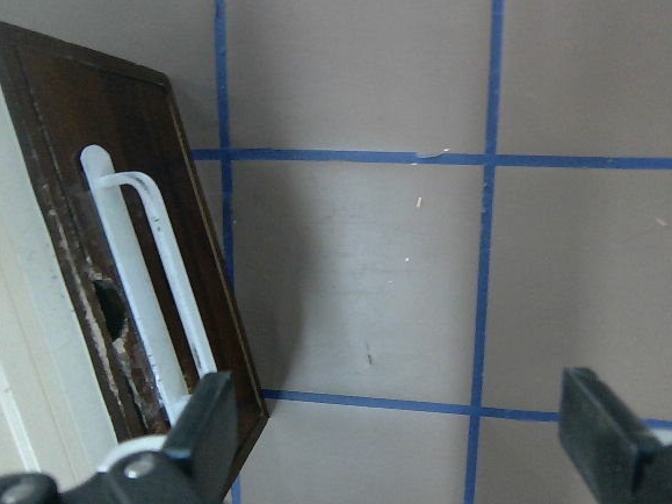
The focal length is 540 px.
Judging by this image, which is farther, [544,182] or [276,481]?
[276,481]

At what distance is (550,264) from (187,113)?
13.81 inches

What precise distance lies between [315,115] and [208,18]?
0.410 feet

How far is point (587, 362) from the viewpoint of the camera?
484 mm

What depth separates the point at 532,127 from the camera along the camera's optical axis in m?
0.454

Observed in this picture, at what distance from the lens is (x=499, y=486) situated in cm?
51.8

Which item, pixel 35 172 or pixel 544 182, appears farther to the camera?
pixel 544 182

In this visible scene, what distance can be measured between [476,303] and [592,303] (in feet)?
0.332

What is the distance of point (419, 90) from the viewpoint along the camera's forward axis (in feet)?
1.516

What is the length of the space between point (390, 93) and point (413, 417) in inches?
11.84

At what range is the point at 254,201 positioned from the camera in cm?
50.1

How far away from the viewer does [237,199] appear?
0.503 meters

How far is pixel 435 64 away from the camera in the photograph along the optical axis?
0.456 m

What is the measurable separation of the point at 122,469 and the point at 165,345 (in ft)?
0.924

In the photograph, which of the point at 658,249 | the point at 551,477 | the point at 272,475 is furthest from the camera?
the point at 272,475

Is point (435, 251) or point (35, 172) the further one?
point (435, 251)

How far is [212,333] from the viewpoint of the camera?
0.461 m

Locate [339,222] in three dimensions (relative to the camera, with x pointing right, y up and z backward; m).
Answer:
(0.003, 0.027, -0.494)

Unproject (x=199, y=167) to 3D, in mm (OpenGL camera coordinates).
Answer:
(-125, 77, -503)

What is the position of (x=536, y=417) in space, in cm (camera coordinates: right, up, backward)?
(18.7, -15.4, -50.0)

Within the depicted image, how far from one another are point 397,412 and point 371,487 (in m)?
0.085

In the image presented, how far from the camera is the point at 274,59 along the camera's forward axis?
47.6cm

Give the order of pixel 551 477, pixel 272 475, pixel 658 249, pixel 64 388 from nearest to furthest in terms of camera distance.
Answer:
pixel 64 388
pixel 658 249
pixel 551 477
pixel 272 475
